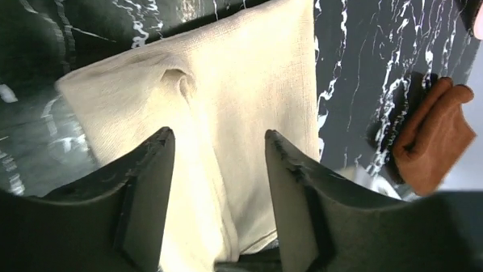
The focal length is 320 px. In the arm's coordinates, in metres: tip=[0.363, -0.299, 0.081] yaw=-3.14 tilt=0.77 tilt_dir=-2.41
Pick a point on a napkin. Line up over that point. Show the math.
Napkin: at (233, 94)
Spot straight below the gripper: (169, 99)
Gap right in the picture ≈ 0.056 m
Gap up in the picture ≈ -0.011 m
Picture right, in the arm's axes = (cos(yaw), sin(yaw)) = (cos(-3.14), sin(-3.14)) = (-1.000, -0.002)
Picture up, in the arm's axes = (-sin(yaw), cos(yaw)) = (0.002, -1.000)
Move = gap right × picture right + gap up × picture up = 0.056 × (-1.000, -0.002) + (-0.011) × (0.002, -1.000) = (-0.056, 0.011) m
New position = tip + move = (0.363, -0.299) + (-0.056, 0.011) = (0.307, -0.288) m
Length of the move = √((-0.056)² + 0.011²) = 0.057 m
Lined up to begin with (within 0.02 m)? 0.057 ≥ 0.02, so no
